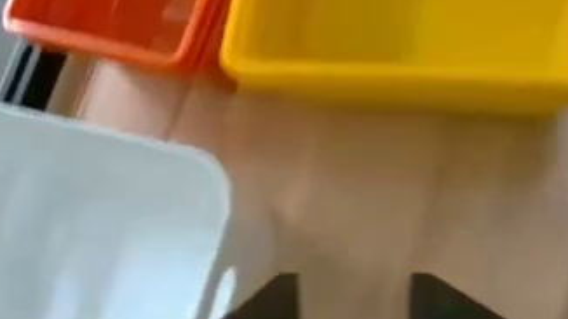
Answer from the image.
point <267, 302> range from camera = 8.7 cm
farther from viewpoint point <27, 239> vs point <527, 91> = point <27, 239>
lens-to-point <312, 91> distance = 25.9 cm
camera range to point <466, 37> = 28.6 cm
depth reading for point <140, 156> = 26.5 cm
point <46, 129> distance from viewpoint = 28.6 cm
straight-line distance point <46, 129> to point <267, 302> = 23.2 cm
